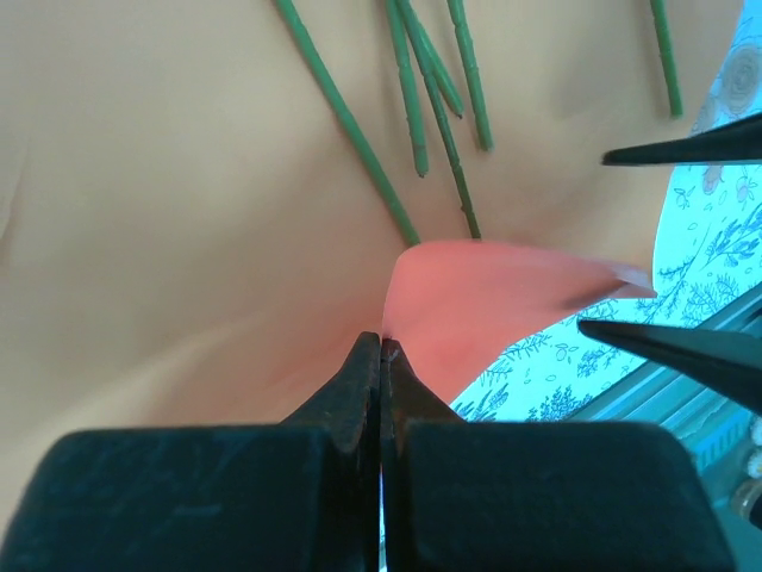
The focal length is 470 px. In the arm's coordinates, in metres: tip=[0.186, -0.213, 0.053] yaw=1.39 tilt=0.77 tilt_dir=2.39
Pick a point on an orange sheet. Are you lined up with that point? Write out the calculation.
Orange sheet: at (464, 298)
Spot straight below the gripper: (329, 309)
Offset right in the picture ≈ 0.064 m
Offset up in the picture ≈ -0.003 m
Picture right, in the arm's axes = (cos(yaw), sin(yaw)) = (cos(1.39), sin(1.39)) = (0.180, 0.984)
Picture up, in the arm's axes = (-sin(yaw), cos(yaw)) = (-0.984, 0.180)
Move = offset right × picture right + offset up × picture up = 0.064 × (0.180, 0.984) + (-0.003) × (-0.984, 0.180) = (0.014, 0.062) m
New position = tip + move = (0.186, -0.213) + (0.014, 0.062) = (0.200, -0.151) m
Distance to move = √(0.014² + 0.062²) = 0.064 m
Lined up (within 0.02 m)? 0.064 ≥ 0.02, so no
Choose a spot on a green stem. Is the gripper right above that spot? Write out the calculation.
Green stem: at (372, 161)
Spot straight below the gripper: (329, 309)
Offset right in the picture ≈ 0.017 m
Offset up in the picture ≈ 0.057 m
Picture right, in the arm's axes = (cos(yaw), sin(yaw)) = (cos(1.39), sin(1.39)) = (0.180, 0.984)
Picture up, in the arm's axes = (-sin(yaw), cos(yaw)) = (-0.984, 0.180)
Move = offset right × picture right + offset up × picture up = 0.017 × (0.180, 0.984) + 0.057 × (-0.984, 0.180) = (-0.053, 0.027) m
New position = tip + move = (0.186, -0.213) + (-0.053, 0.027) = (0.133, -0.186) m
Distance to move = √((-0.053)² + 0.027²) = 0.059 m
Lined up (within 0.02 m)? 0.059 ≥ 0.02, so no
